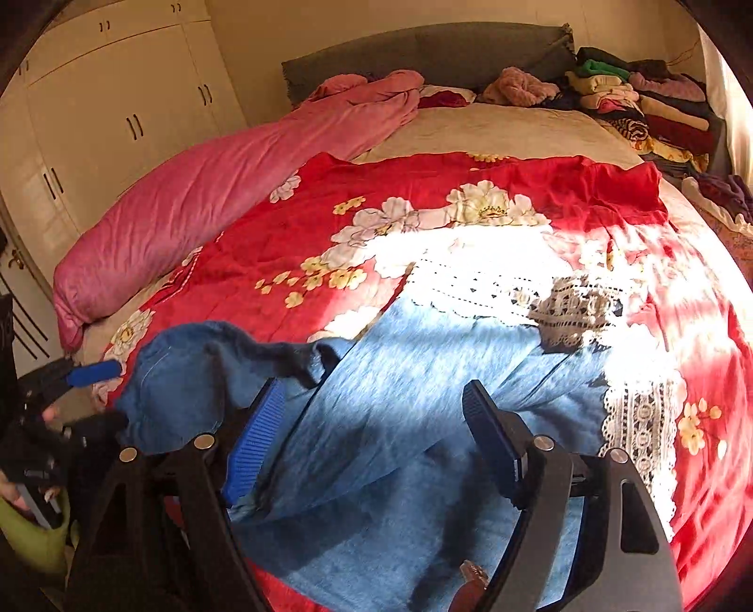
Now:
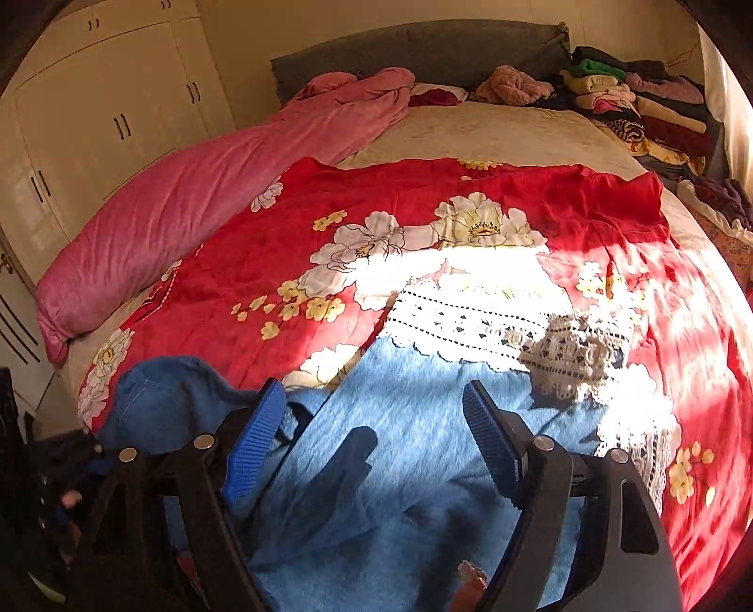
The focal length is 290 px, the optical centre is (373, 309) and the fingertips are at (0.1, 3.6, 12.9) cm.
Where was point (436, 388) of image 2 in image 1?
[454, 336]
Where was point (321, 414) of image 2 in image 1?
[348, 357]
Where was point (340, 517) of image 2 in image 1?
[364, 457]
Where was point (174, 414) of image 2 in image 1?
[197, 376]
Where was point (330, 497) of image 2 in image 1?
[356, 435]
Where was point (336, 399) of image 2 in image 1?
[362, 344]
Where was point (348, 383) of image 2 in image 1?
[372, 332]
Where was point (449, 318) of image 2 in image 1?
[462, 280]
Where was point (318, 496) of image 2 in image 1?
[344, 435]
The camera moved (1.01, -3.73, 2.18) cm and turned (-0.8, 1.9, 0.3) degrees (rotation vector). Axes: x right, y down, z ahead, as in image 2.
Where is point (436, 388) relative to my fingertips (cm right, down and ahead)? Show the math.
In image 1: (454, 336)
Lens distortion: small
Corrected for the turn = (454, 336) rotated by (0.8, -1.9, -0.3) degrees = (444, 331)
Shift in y = 331 - 388 = -57 px
Pixels from centre = 331 - 309 = 22 px
Depth = (focal length * move down - pixels from centre * move ahead) / shift = (290 * (-3.73) - 22 * 2.18) / (-57) = (-1081.7 - 47.96) / (-57) = -1129.66 / (-57) = 19.8 cm
Right of the camera: about 4.5 cm
Down from the camera: about 5.6 cm
From the fingertips = (right, down, depth) - fingertips = (4.5, 5.6, 19.8) - (0.1, 3.6, 12.9) = (4.4, 2.0, 6.9) cm
Between the fingers? no
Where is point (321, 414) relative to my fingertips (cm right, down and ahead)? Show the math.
In image 1: (348, 357)
Lens distortion: too large to triangulate
Depth: about 17.8 cm
Right of the camera: about -3.4 cm
Down from the camera: about 6.8 cm
From the fingertips = (right, down, depth) - fingertips = (-3.4, 6.8, 17.8) - (0.1, 3.6, 12.9) = (-3.5, 3.2, 4.9) cm
Between the fingers? no
